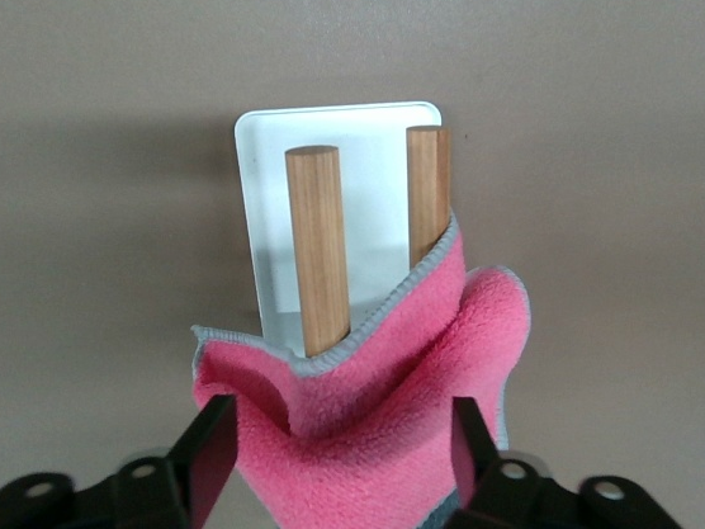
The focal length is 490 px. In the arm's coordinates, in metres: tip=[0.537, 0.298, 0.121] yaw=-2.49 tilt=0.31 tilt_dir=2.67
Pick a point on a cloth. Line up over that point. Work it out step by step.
Cloth: at (344, 428)
Spot straight below the gripper: (344, 415)
Offset right in the image ~ -0.001 m
Offset up in the image ~ 0.004 m
Image right, in the arm's axes = (cos(yaw), sin(yaw)) = (cos(-2.49), sin(-2.49)) = (-0.795, -0.606)
Image up, in the arm's axes = (-sin(yaw), cos(yaw)) = (0.606, -0.795)
Move = offset right * image right + offset up * image up = -0.001 * (-0.795, -0.606) + 0.004 * (0.606, -0.795) = (0.003, -0.003) m
Target = tip + move = (0.537, 0.298) + (0.003, -0.003) = (0.540, 0.295) m
Distance to move = sqrt(0.003**2 + (-0.003)**2) = 0.004 m
Lined up already (within 0.02 m)? 0.004 < 0.02, so yes
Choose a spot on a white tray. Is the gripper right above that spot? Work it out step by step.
White tray: at (367, 132)
Spot straight below the gripper: (344, 415)
Offset right in the image ~ 0.025 m
Offset up in the image ~ 0.073 m
Image right, in the arm's axes = (cos(yaw), sin(yaw)) = (cos(-2.49), sin(-2.49)) = (-0.795, -0.606)
Image up, in the arm's axes = (-sin(yaw), cos(yaw)) = (0.606, -0.795)
Move = offset right * image right + offset up * image up = 0.025 * (-0.795, -0.606) + 0.073 * (0.606, -0.795) = (0.024, -0.073) m
Target = tip + move = (0.537, 0.298) + (0.024, -0.073) = (0.561, 0.225) m
Distance to move = sqrt(0.024**2 + (-0.073)**2) = 0.077 m
Lined up (within 0.02 m)? 0.077 >= 0.02, so no
